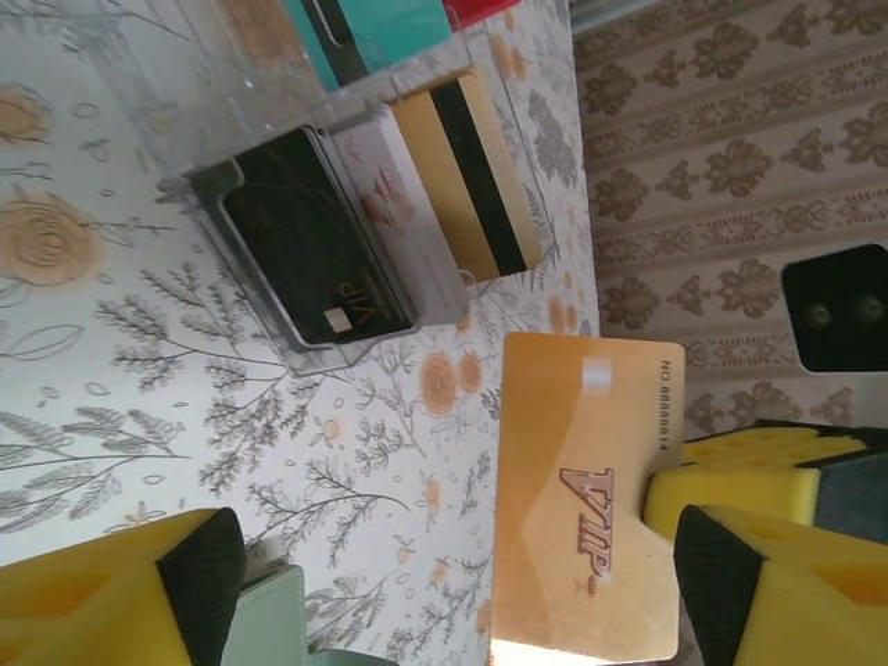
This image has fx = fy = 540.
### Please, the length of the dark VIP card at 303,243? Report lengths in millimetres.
Approximately 85mm.

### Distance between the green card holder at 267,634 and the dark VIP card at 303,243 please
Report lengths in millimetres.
Approximately 151mm.

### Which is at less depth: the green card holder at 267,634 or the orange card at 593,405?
The orange card.

